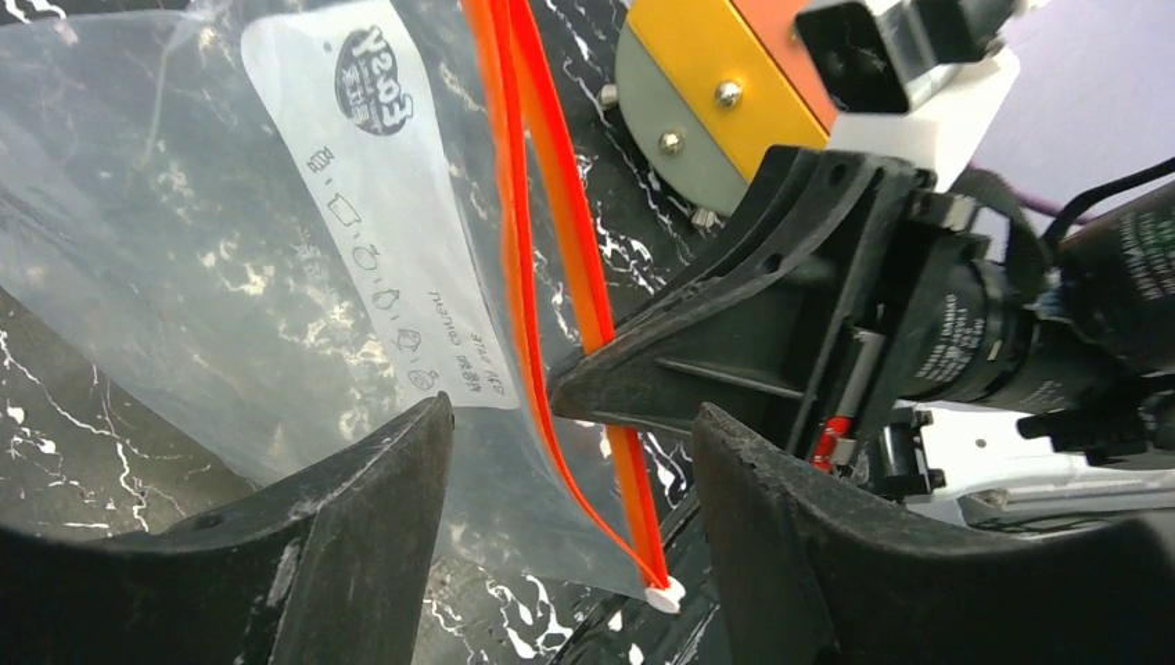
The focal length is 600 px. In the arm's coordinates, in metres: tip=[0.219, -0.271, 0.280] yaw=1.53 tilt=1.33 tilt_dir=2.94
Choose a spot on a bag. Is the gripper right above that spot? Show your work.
Bag: at (209, 250)
Where the gripper would land: (330, 517)
Gap right in the image ≈ -0.097 m
Gap up in the image ≈ 0.153 m
Image right, in the arm's axes = (cos(yaw), sin(yaw)) = (cos(1.53), sin(1.53)) = (0.041, 0.999)
Image up, in the arm's axes = (-sin(yaw), cos(yaw)) = (-0.999, 0.041)
Move = gap right · image right + gap up · image up = -0.097 · (0.041, 0.999) + 0.153 · (-0.999, 0.041) = (-0.157, -0.091) m
New position = tip + move = (0.219, -0.271) + (-0.157, -0.091) = (0.062, -0.362) m
Length of the move = √((-0.157)² + (-0.091)²) = 0.181 m
Lined up (within 0.02 m)? 0.181 ≥ 0.02, so no
